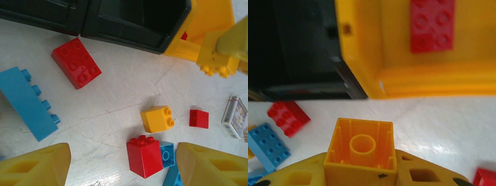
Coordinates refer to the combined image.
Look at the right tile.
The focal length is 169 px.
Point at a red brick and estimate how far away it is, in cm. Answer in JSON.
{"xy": [432, 22], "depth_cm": 13.4}
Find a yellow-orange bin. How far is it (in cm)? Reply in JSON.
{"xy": [359, 50], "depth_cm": 9.9}
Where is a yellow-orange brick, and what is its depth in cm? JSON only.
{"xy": [361, 148], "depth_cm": 8.9}
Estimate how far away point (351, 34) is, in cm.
9.6
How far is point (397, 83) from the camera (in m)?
0.128
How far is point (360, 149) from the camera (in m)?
0.090
